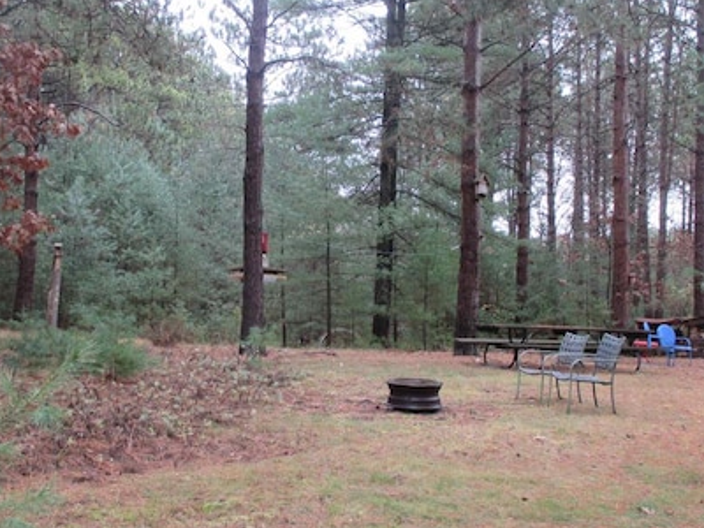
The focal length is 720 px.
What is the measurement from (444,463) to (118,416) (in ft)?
9.23

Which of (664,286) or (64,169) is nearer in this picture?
(64,169)

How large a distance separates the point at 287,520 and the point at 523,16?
33.4 ft

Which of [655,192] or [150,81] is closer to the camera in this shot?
[150,81]

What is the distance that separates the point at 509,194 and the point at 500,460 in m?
18.8

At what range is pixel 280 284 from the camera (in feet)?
63.3

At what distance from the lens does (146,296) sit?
18376mm

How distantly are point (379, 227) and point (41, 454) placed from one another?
1233cm

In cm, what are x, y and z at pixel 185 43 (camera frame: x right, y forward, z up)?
(-200, 865, 266)

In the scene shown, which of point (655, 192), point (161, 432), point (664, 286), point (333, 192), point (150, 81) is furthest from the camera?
point (655, 192)

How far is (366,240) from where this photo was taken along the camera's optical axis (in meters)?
17.3

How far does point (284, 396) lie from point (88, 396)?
2211mm

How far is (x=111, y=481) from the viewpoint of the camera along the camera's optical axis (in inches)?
193

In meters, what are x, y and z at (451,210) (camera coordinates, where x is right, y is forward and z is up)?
(2.38, 17.44, 1.29)

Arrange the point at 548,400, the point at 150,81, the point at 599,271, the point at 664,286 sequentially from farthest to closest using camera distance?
the point at 664,286
the point at 599,271
the point at 150,81
the point at 548,400

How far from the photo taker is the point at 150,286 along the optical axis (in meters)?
18.6

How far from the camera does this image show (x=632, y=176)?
81.0ft

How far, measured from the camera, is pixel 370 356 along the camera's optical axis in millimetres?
13137

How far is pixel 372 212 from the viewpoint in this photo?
17.5 m

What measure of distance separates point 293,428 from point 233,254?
49.5 ft

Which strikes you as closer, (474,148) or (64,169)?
(474,148)

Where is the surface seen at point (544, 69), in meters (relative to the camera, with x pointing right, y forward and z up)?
(5.21, 19.73, 5.27)

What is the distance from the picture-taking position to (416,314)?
1768 cm
